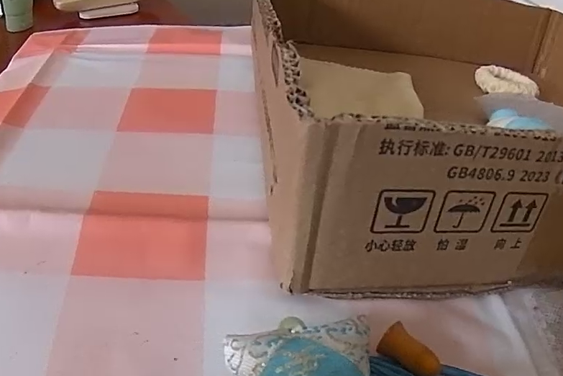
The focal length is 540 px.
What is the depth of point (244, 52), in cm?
38.1
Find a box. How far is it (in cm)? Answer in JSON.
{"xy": [446, 202], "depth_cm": 18.3}
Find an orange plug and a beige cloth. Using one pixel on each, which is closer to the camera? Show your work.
Orange plug: at (413, 355), depth ≈ 18.6 cm
Beige cloth: at (338, 88), depth ≈ 30.5 cm
Depths: 18.6 < 30.5
Closer: orange plug
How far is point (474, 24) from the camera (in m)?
0.383
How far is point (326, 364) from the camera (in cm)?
13.7
